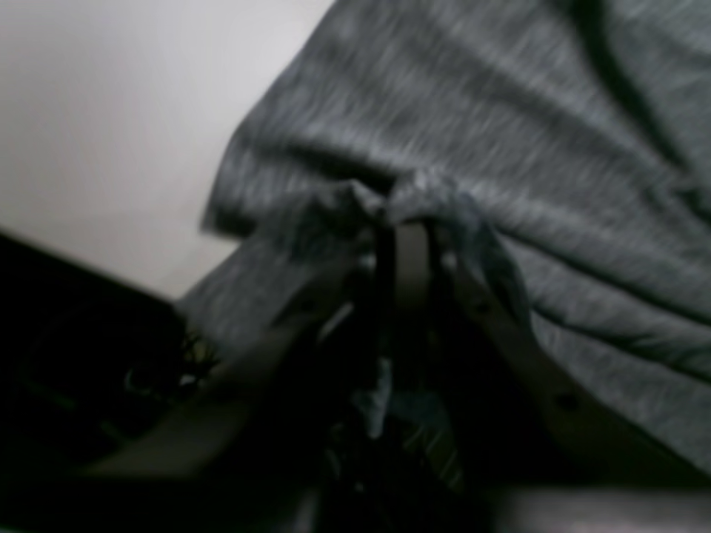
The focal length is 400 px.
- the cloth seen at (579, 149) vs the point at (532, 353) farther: the cloth seen at (579, 149)
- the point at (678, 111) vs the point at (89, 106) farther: the point at (678, 111)
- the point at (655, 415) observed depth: 0.18 meters
